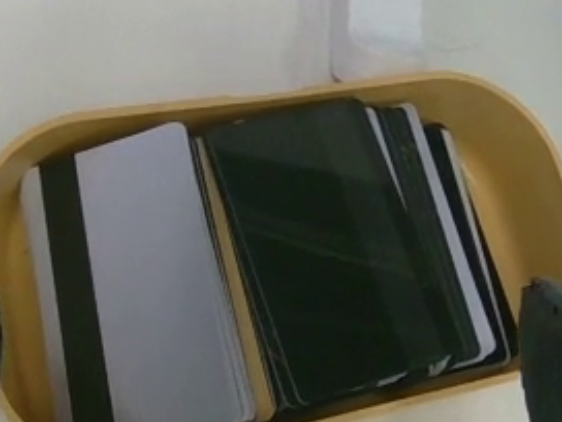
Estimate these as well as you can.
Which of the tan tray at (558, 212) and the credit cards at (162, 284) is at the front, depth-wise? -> the credit cards
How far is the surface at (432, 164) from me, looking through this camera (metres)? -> approx. 0.294 metres
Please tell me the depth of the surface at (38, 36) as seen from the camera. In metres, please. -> approx. 0.305 metres
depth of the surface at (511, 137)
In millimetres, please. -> approx. 309 millimetres
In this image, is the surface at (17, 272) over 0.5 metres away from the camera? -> nope
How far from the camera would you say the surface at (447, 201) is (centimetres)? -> approx. 30.0 centimetres
